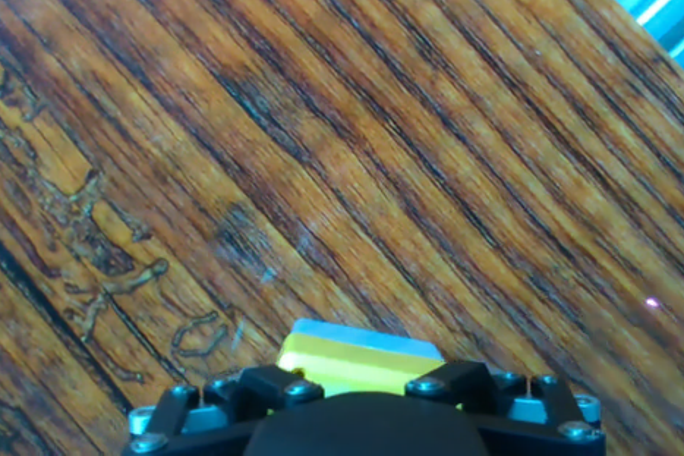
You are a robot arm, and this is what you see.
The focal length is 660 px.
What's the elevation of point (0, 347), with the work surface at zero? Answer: 0.0 inches.
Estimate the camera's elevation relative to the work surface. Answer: 12.9 inches.
